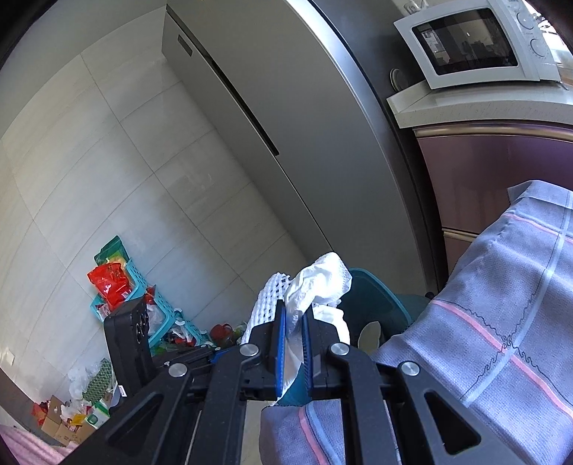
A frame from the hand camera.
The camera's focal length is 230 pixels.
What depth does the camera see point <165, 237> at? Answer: 117.2 cm
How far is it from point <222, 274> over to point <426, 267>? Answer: 112.3 cm
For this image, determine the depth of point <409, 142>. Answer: 52.7 cm
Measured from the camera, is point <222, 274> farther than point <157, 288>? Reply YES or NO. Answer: YES
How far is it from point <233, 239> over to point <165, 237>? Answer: 41.3 cm
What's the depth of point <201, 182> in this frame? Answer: 122.9 cm
